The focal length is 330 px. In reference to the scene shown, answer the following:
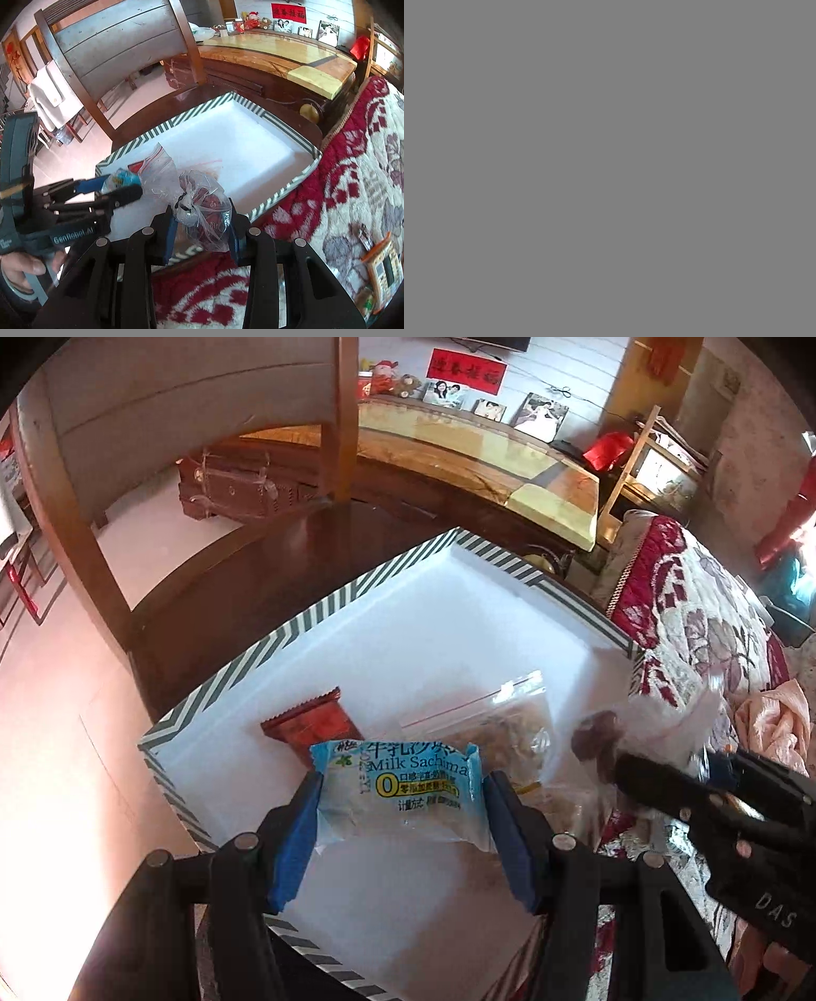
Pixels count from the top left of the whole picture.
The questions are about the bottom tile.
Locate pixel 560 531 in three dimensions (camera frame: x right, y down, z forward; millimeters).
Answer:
(254, -235, 467)

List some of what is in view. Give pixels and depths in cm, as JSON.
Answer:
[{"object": "long glossy cabinet", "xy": [493, 462], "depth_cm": 60.2}]

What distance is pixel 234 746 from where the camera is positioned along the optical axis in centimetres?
17.0

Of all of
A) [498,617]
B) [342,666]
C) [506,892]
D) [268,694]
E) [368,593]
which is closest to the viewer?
[506,892]

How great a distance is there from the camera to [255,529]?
31.9 centimetres

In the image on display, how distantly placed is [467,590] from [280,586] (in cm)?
17.2

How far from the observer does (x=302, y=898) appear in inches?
5.01

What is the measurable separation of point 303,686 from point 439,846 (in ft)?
0.424

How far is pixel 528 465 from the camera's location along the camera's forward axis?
0.672m

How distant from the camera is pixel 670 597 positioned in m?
0.386

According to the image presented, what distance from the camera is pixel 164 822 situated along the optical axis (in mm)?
444

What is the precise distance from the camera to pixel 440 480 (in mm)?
520

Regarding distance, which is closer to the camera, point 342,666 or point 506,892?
point 506,892

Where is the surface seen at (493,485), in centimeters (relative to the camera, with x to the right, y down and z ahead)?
(14.7, -31.9, 48.3)

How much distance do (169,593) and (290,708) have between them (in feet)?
0.652

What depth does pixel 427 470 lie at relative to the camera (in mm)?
514

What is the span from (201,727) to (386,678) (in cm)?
12.6

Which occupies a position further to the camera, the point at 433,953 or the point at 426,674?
the point at 426,674
